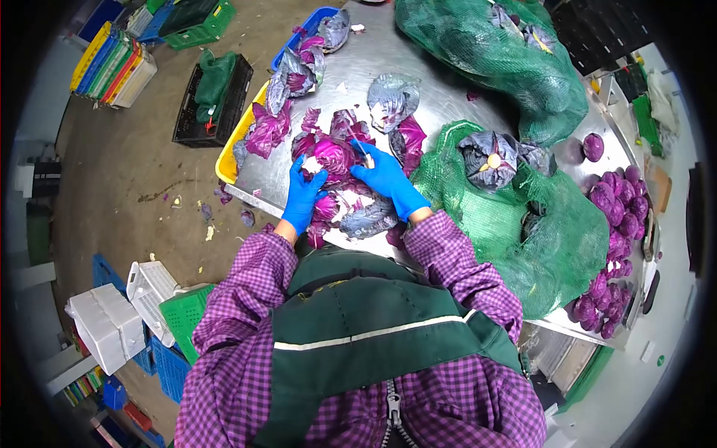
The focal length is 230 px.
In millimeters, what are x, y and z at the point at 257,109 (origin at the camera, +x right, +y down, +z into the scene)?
(-258, -293, 513)

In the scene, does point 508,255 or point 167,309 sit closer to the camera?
point 508,255

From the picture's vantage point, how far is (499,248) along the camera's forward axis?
0.469 m

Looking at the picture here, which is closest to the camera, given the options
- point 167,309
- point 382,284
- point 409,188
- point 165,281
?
point 382,284

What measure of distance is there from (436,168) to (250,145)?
1.446ft

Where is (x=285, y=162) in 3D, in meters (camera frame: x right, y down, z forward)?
(-0.172, -0.144, 0.535)

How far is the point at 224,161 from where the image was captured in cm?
102.3

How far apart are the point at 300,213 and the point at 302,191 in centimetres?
4.1

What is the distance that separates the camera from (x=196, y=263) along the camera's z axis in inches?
52.37

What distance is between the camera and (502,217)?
534 mm

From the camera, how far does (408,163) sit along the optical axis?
0.518 meters

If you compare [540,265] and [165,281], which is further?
[165,281]

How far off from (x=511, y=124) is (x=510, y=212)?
0.273 meters

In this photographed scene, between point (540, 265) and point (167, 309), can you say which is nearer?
point (540, 265)

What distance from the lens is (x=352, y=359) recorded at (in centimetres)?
15.9

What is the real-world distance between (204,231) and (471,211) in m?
1.520

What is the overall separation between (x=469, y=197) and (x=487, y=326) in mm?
411

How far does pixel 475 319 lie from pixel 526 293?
0.353 m

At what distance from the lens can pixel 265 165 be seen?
53.6cm

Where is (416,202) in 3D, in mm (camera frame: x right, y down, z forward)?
(107, -33, 392)

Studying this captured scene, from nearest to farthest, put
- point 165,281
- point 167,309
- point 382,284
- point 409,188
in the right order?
point 382,284, point 409,188, point 167,309, point 165,281

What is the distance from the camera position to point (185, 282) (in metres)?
1.346

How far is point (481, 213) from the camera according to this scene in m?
0.534
